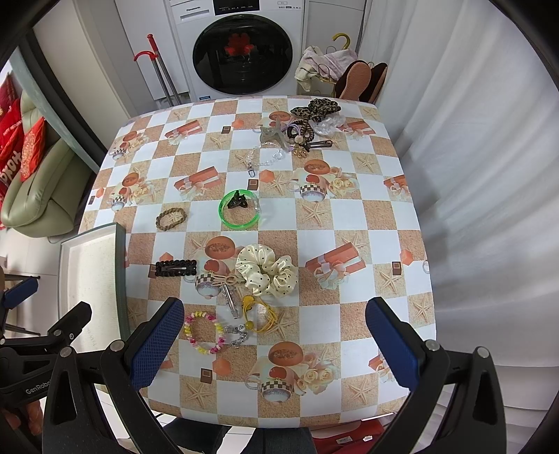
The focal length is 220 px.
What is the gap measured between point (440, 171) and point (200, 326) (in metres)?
0.701

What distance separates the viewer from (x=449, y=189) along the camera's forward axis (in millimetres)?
444

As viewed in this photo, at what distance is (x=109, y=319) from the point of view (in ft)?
0.994

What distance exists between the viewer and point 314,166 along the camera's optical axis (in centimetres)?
41.6

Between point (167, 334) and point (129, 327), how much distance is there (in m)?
0.325

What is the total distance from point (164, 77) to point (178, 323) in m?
1.045

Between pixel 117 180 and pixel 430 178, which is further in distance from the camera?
pixel 430 178

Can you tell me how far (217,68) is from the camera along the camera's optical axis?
801 mm

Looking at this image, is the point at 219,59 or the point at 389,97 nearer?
the point at 389,97

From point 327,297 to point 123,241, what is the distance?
0.398 m

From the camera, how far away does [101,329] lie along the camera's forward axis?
294 mm

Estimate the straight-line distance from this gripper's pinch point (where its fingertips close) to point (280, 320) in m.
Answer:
0.210

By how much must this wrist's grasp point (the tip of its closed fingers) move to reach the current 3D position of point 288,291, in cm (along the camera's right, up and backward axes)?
(1.9, -3.7, -16.4)

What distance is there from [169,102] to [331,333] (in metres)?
1.124

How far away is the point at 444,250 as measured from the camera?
1.526 feet

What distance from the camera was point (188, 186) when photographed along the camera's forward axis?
403mm

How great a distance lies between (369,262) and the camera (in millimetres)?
348

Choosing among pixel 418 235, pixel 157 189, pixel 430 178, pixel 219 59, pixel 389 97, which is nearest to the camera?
pixel 418 235

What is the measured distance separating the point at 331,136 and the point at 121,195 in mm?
507

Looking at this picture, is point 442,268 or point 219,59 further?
point 219,59

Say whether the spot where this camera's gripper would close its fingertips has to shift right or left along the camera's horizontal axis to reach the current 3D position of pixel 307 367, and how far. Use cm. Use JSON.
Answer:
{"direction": "right", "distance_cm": 5.1}

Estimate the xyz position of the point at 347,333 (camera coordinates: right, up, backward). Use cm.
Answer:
(11.7, -15.3, -30.6)

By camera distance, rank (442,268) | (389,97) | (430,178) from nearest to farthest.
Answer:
(442,268)
(430,178)
(389,97)

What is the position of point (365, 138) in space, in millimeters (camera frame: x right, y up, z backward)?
(221, 242, -448)

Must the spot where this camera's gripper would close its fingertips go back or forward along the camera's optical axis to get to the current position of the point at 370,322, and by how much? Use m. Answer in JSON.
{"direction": "back", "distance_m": 0.032}

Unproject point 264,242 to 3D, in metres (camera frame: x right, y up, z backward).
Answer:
(-0.016, -0.007, -0.362)

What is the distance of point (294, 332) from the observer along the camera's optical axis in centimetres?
31.1
